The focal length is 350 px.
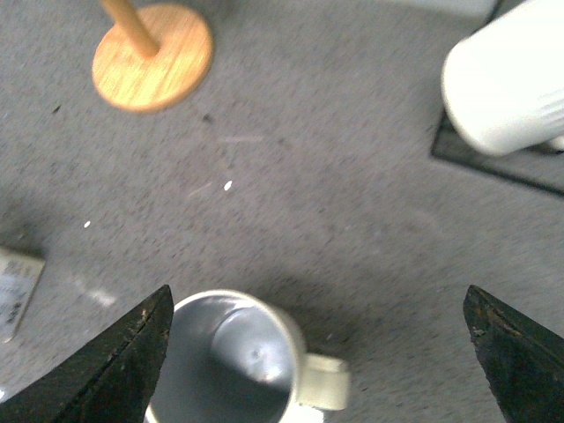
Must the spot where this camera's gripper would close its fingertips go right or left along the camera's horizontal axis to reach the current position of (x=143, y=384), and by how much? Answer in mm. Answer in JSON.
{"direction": "left", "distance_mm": 41}

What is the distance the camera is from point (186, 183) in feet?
1.062

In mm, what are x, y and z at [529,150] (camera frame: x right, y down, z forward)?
(202, -54, 284)

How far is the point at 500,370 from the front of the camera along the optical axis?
8.5 cm

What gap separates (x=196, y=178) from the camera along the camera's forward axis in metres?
0.324

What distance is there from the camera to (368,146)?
1.017 ft

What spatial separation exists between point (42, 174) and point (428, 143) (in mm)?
371

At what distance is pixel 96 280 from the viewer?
0.305m

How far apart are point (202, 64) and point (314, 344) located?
11.25 inches

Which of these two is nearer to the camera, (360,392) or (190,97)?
(360,392)

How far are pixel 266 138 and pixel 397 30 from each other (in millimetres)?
171

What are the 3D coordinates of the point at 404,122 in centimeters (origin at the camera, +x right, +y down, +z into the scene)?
(10.8, -8.3, 31.2)

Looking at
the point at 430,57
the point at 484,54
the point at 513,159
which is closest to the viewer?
the point at 484,54

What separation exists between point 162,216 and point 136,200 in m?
0.033

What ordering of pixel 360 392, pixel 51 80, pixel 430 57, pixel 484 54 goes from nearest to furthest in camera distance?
pixel 484 54
pixel 360 392
pixel 430 57
pixel 51 80

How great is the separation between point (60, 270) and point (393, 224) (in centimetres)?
29.4

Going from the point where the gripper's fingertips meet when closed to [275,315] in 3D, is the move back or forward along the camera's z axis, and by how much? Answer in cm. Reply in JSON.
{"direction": "forward", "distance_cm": 8.2}

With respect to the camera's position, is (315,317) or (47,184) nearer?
(315,317)

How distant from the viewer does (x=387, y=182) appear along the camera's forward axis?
0.974 feet

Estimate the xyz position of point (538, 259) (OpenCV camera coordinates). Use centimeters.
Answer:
(19.3, 3.3, 26.2)

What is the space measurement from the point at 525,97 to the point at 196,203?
0.249 meters

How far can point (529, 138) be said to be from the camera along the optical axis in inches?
8.07

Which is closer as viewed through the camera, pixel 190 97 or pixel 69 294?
pixel 69 294

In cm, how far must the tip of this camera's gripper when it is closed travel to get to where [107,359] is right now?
5.3

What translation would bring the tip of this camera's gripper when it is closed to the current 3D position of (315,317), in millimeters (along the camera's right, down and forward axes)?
(18, 56, 170)

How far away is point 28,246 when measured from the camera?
0.325 metres

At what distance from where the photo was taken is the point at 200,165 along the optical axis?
1.075ft
